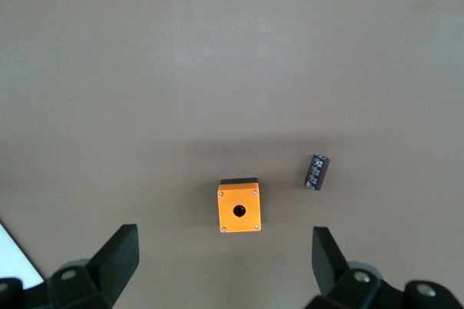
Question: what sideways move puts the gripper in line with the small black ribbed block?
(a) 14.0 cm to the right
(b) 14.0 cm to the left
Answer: (a) 14.0 cm to the right

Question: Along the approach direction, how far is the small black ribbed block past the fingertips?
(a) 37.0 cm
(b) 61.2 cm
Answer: (a) 37.0 cm

